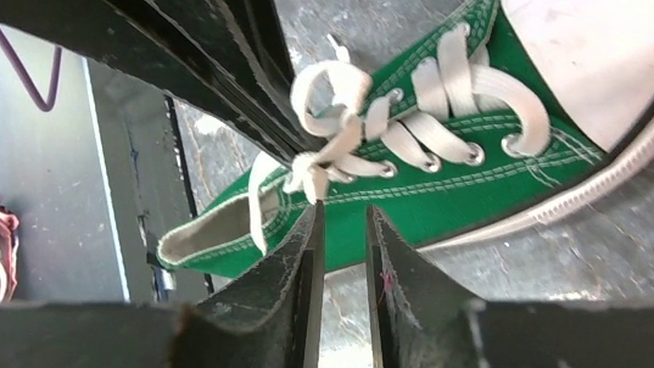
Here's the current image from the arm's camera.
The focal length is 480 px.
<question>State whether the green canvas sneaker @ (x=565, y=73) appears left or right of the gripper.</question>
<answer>Right for the green canvas sneaker @ (x=565, y=73).</answer>
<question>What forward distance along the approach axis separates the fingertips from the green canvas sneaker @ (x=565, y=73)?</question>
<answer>About 0.040 meters.</answer>
